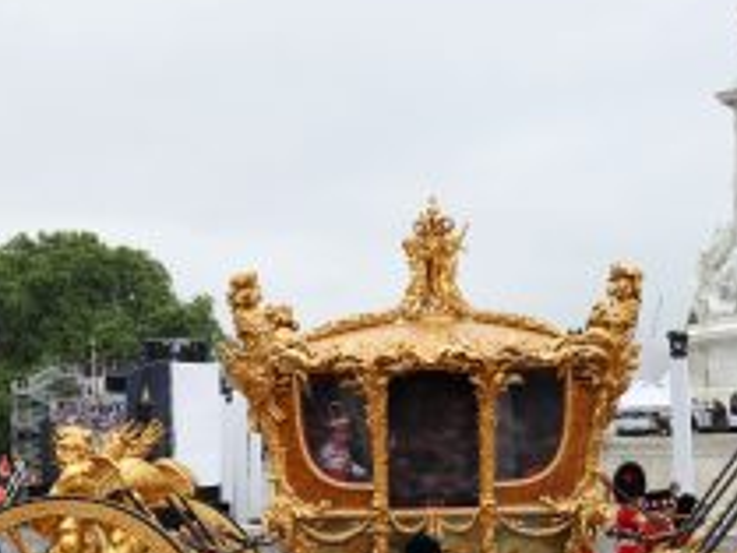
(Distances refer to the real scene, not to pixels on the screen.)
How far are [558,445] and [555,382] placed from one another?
374 millimetres

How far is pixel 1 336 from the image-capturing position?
67033 mm

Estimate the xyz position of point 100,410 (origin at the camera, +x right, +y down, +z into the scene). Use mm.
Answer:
(-6431, 3239, 38369)

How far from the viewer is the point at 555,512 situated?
9035 millimetres

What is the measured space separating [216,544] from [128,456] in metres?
1.11

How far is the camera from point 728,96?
4553 cm

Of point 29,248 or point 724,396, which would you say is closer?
point 724,396

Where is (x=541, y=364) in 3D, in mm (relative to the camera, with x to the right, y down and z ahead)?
(998, 509, 9117)

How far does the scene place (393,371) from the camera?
358 inches

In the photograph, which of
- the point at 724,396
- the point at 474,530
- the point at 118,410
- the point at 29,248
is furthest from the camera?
the point at 29,248

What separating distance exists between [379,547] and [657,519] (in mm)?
3560

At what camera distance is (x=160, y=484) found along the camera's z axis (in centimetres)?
980

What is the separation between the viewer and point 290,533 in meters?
9.13

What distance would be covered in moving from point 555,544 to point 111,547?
2550mm

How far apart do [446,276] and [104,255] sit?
5959 cm

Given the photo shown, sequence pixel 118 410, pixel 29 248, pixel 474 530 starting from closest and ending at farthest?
1. pixel 474 530
2. pixel 118 410
3. pixel 29 248

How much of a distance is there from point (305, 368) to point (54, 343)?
192 ft

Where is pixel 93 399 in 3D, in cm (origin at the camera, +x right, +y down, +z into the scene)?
(-671, 303, 3902)

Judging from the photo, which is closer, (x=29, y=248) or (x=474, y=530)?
(x=474, y=530)

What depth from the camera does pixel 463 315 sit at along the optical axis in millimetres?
9415

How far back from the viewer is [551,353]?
9118 mm

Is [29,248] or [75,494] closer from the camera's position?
[75,494]

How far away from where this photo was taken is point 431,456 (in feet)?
30.2
